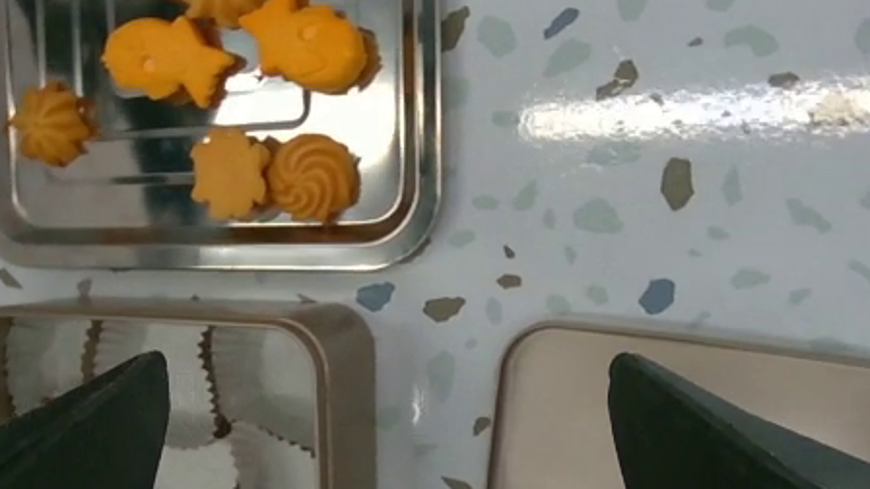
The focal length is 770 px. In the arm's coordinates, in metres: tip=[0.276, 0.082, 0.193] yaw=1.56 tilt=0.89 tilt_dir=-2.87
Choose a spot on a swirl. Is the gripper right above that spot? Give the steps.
Swirl: at (315, 179)
Where the gripper would land: (531, 307)
Error right in the image ≈ -0.092 m
Error up in the image ≈ 0.055 m
Image right, in the arm's axes = (cos(yaw), sin(yaw)) = (cos(1.56), sin(1.56)) = (0.011, 1.000)
Image up, in the arm's axes = (-sin(yaw), cos(yaw)) = (-1.000, 0.011)
Move = error right × image right + error up × image up = -0.092 × (0.011, 1.000) + 0.055 × (-1.000, 0.011) = (-0.056, -0.091) m
Goal = tip + move = (0.276, 0.082) + (-0.056, -0.091) = (0.220, -0.009) m
Distance to move = √((-0.056)² + (-0.091)²) = 0.107 m
Lined up (within 0.02 m)? 0.107 ≥ 0.02, so no
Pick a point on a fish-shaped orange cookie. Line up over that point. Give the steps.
Fish-shaped orange cookie: at (311, 47)
Where the gripper would land: (531, 307)
Error right in the image ≈ -0.091 m
Error up in the image ≈ 0.111 m
Image right, in the arm's axes = (cos(yaw), sin(yaw)) = (cos(1.56), sin(1.56)) = (0.011, 1.000)
Image up, in the arm's axes = (-sin(yaw), cos(yaw)) = (-1.000, 0.011)
Move = error right × image right + error up × image up = -0.091 × (0.011, 1.000) + 0.111 × (-1.000, 0.011) = (-0.112, -0.090) m
Goal = tip + move = (0.276, 0.082) + (-0.112, -0.090) = (0.164, -0.008) m
Distance to move = √((-0.112)² + (-0.090)²) = 0.144 m
Lined up before moving (within 0.02 m)? 0.144 ≥ 0.02, so no
